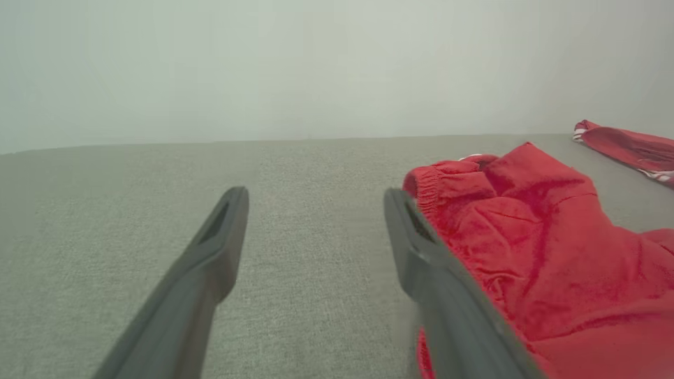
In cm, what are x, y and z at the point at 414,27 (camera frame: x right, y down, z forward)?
(13.8, -29.1, 61.2)

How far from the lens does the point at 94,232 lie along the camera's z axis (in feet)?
0.828

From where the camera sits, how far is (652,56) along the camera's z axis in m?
0.804

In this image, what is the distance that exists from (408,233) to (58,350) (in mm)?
213

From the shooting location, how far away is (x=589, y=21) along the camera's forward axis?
27.94 inches

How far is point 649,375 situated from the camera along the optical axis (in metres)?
0.206

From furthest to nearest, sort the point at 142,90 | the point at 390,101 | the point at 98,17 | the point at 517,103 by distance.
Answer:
the point at 517,103 > the point at 390,101 > the point at 142,90 > the point at 98,17

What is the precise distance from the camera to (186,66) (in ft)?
1.745

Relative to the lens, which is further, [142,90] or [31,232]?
[142,90]

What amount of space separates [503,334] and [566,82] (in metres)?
0.889

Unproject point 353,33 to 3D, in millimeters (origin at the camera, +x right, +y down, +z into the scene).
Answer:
(28, -272, 584)

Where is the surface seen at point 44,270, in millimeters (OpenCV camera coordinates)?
(-209, 58, 216)

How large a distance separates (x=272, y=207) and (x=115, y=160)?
8.14 inches

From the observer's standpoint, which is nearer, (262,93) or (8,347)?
(8,347)

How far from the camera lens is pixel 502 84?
2.379ft

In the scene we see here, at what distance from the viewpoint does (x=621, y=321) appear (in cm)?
21.9

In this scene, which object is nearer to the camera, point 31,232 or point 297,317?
point 297,317

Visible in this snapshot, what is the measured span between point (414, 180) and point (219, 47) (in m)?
0.429

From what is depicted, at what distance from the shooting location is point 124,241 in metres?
0.248

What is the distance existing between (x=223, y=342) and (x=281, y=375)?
40mm

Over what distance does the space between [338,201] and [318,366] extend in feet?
0.517

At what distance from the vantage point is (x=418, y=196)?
0.265 meters

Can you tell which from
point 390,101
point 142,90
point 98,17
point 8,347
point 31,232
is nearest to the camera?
point 8,347
